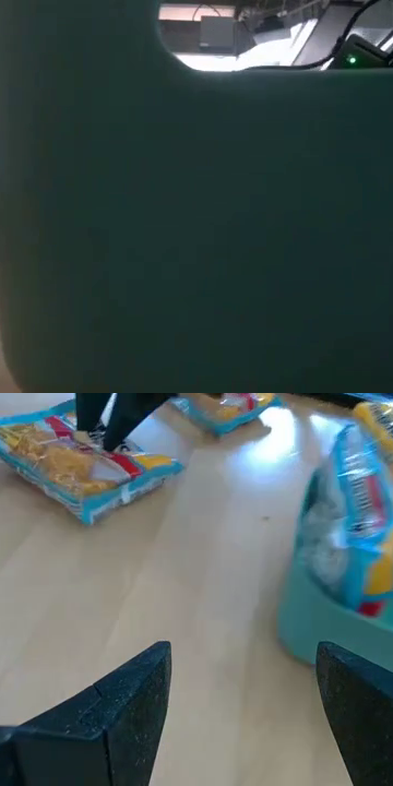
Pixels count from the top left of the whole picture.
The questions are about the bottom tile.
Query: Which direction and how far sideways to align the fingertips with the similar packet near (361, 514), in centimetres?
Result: right: 6.8
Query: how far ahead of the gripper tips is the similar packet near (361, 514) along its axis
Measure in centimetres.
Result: 8.7
